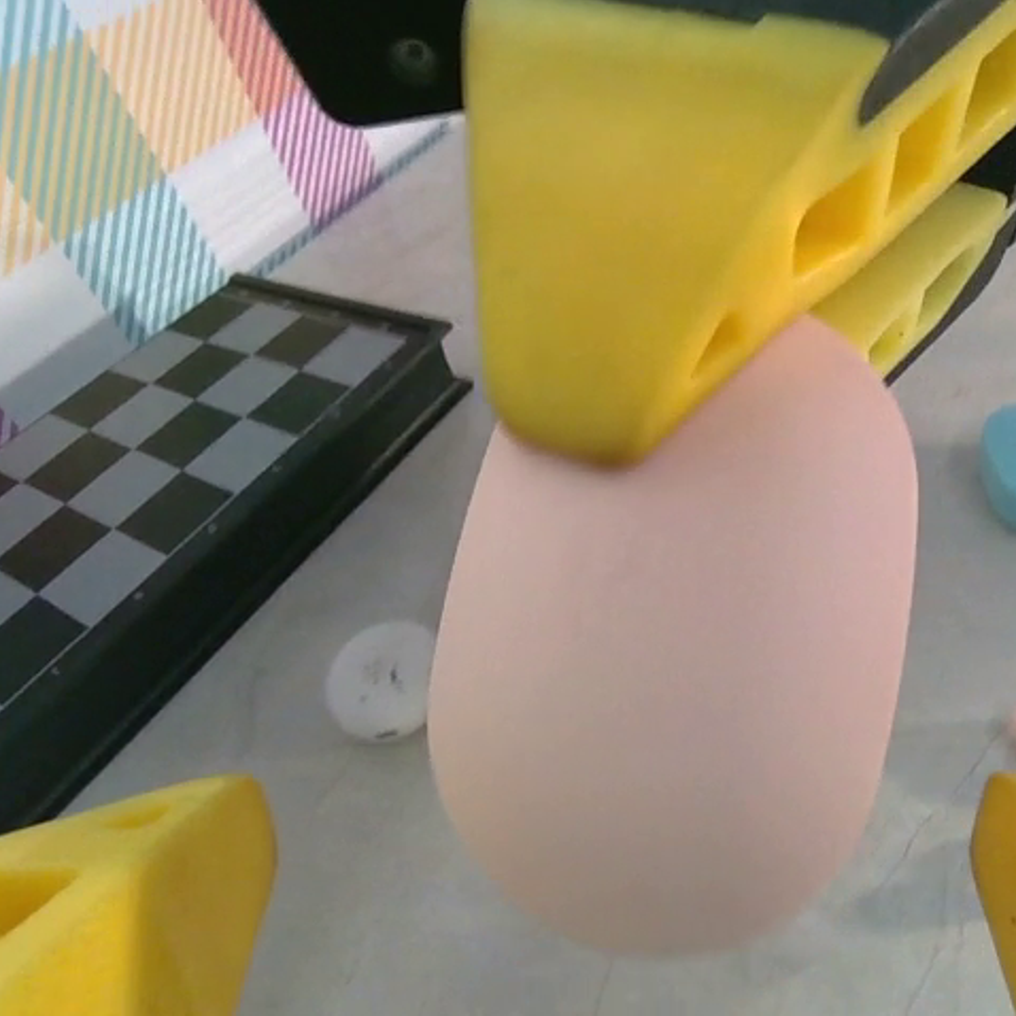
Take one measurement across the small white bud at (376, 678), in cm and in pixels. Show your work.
Physical span ≈ 4.8 cm
Opposite edges: (370, 741), (383, 623)
Apparent span = √((383 - 370)² + (741 - 623)²) = 119 px
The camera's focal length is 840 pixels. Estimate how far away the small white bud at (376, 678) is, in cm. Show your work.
Depth = focal length · physical span / apparent span = 840 · 4.8 / 119 = 33.9 cm
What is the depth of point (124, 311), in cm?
55.3
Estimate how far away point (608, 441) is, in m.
0.071
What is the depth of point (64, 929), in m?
0.060
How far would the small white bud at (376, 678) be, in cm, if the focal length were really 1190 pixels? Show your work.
Depth = focal length · physical span / apparent span = 1190 · 4.8 / 119 = 48.0 cm
